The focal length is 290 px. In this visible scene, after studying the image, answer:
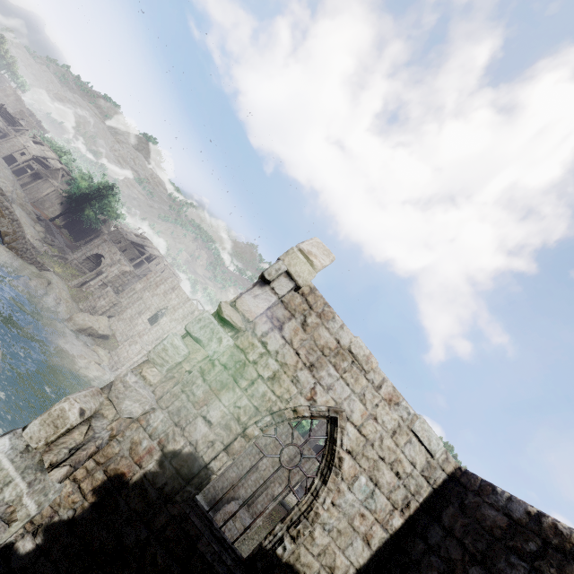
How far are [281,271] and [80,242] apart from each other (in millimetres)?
64007

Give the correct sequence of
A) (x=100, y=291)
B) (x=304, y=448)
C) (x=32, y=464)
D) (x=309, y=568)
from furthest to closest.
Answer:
1. (x=100, y=291)
2. (x=304, y=448)
3. (x=309, y=568)
4. (x=32, y=464)

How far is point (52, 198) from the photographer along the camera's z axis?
182ft

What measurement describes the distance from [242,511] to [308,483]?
32.7m

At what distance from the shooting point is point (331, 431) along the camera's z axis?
18.9 ft

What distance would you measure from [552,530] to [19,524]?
6.44 metres

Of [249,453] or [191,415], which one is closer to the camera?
[191,415]

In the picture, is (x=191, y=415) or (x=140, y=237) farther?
(x=140, y=237)

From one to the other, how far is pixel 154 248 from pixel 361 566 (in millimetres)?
58277

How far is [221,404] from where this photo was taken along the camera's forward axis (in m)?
5.32

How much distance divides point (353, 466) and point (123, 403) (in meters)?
4.79

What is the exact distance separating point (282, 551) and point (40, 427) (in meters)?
5.01

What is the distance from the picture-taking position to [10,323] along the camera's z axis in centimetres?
2345

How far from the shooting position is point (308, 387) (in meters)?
5.71

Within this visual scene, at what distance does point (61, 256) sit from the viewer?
39469 mm

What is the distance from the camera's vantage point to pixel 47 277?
32406 mm

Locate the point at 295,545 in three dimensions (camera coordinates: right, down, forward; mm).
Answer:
(152, 4610, 5113)

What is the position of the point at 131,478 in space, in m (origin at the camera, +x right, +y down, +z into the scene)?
(-2.62, 3.22, 4.82)

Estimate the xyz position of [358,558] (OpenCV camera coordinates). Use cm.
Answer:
(134, 508, 538)

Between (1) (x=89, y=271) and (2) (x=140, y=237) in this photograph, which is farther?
(2) (x=140, y=237)

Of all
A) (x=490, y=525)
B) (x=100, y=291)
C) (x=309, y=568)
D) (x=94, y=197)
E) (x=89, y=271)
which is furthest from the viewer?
(x=94, y=197)

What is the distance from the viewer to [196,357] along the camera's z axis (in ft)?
11.8

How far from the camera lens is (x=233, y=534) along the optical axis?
68.6ft
